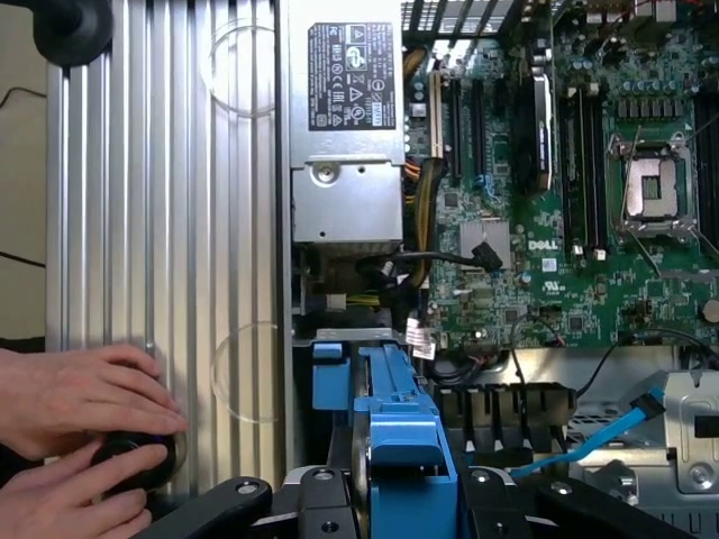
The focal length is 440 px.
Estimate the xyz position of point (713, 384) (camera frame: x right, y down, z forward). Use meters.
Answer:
(0.255, 0.079, 0.314)

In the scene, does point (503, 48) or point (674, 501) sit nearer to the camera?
point (674, 501)

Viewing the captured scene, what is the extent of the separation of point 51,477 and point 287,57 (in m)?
0.347

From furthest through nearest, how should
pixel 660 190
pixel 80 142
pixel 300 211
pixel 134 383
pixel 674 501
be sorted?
pixel 80 142, pixel 660 190, pixel 134 383, pixel 674 501, pixel 300 211

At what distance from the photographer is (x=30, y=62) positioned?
4.232 feet

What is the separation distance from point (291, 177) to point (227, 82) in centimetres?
23.6

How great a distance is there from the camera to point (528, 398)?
321mm

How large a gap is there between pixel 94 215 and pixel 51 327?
115 mm

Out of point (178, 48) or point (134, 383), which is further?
point (178, 48)

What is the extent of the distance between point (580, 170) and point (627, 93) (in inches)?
3.68

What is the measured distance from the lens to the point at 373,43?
25.6 centimetres

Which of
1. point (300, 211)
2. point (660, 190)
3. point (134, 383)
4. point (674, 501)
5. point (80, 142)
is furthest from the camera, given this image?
point (80, 142)

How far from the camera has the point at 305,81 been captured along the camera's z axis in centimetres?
25.4

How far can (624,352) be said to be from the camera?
1.345 ft

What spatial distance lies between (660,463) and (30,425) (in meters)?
0.469

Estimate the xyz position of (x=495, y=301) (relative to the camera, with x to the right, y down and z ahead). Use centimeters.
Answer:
(12.4, 2.4, 39.9)

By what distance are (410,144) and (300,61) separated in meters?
0.165

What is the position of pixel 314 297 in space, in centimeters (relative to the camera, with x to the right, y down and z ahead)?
(-2.8, 1.4, 28.0)

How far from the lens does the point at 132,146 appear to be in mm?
428

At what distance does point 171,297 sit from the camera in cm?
42.3

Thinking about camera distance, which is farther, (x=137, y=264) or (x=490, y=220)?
(x=137, y=264)

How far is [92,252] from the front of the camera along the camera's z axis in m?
0.423

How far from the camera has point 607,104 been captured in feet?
1.320
